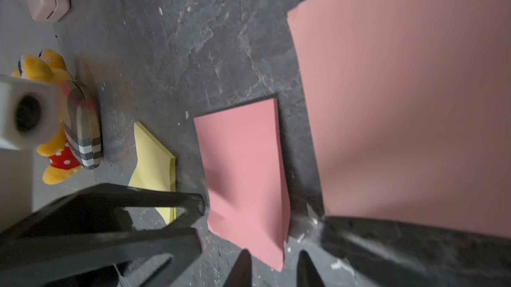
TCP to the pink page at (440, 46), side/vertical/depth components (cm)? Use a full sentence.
My fingers reach the pink page at (440, 46) once I move 4.4 centimeters right, 8.4 centimeters up and 0.2 centimeters back.
